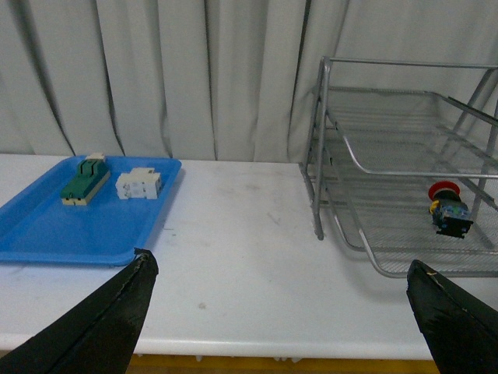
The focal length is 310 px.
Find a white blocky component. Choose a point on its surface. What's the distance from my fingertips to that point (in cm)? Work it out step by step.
Where the fingertips would meet: pixel (276, 257), depth ≈ 10.2 cm
White blocky component: pixel (138, 185), depth ≈ 59.1 cm
Forward = object depth - fingertip depth = 59.1 - 10.2 = 48.9 cm
Right of the fingertips ≈ -21.9 cm
Down from the fingertips ≈ -3.4 cm
Total distance = sqrt(forward^2 + right^2 + down^2) = sqrt(48.9^2 + (-21.9)^2 + (-3.4)^2) = 53.7 cm
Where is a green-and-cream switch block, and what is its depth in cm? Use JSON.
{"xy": [84, 181], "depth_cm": 59.8}
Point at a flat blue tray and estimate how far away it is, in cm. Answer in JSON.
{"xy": [47, 234], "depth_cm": 50.7}
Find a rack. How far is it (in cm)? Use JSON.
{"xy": [373, 172], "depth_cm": 37.9}
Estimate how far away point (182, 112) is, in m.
0.678
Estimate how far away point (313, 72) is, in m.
0.622
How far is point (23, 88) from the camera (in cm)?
64.5
